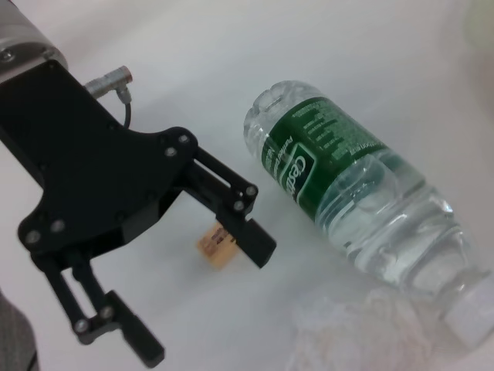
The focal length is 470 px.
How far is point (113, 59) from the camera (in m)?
0.445
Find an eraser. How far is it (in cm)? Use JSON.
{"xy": [217, 244], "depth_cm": 29.8}
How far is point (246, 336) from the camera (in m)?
0.275
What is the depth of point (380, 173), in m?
0.235
